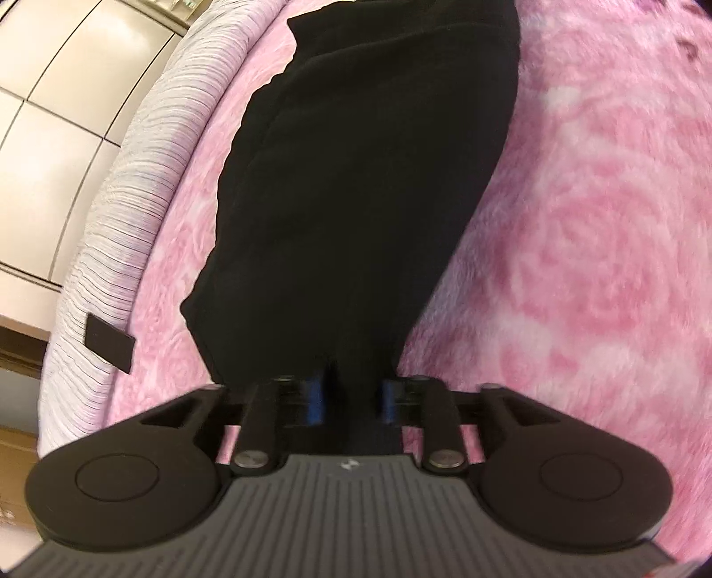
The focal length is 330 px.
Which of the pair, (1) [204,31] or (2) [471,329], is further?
(1) [204,31]

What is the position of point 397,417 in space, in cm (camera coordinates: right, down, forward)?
(1.4, 3.9, 10.0)

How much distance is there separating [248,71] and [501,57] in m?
0.591

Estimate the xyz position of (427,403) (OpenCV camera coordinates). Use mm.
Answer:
(21, 30, 87)

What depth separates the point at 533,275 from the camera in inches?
5.33

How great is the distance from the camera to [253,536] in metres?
0.040

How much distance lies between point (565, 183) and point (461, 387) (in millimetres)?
113

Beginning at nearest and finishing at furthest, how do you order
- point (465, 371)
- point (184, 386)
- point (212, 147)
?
point (465, 371), point (184, 386), point (212, 147)

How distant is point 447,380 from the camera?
0.149m

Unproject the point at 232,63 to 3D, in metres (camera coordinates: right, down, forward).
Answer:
(-0.264, -0.512, 0.560)

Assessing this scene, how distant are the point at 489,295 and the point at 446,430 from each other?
92 mm

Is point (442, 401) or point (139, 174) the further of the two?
point (139, 174)

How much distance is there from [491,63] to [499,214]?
86 millimetres

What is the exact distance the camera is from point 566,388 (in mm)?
113

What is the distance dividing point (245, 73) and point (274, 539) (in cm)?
73.9

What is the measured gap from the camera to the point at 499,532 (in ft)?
0.129

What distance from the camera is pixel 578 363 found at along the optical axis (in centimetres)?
11.2

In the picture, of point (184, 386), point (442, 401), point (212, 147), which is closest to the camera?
point (442, 401)

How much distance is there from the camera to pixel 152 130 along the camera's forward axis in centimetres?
50.7

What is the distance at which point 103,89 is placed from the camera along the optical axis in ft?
3.611

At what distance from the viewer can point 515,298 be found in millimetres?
139

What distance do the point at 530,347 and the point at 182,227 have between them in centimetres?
49.4

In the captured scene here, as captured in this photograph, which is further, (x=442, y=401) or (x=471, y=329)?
(x=471, y=329)
